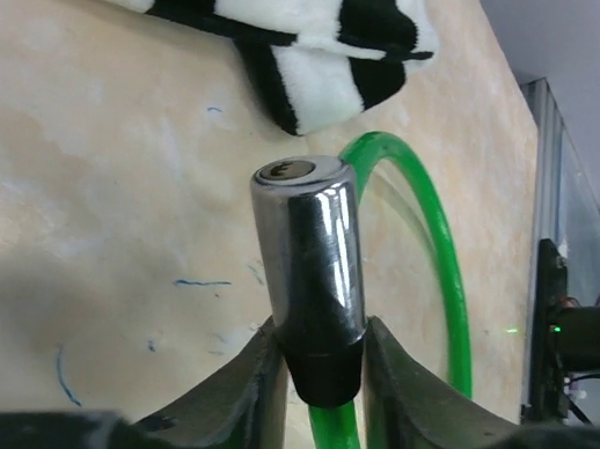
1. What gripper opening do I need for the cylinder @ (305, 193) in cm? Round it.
2
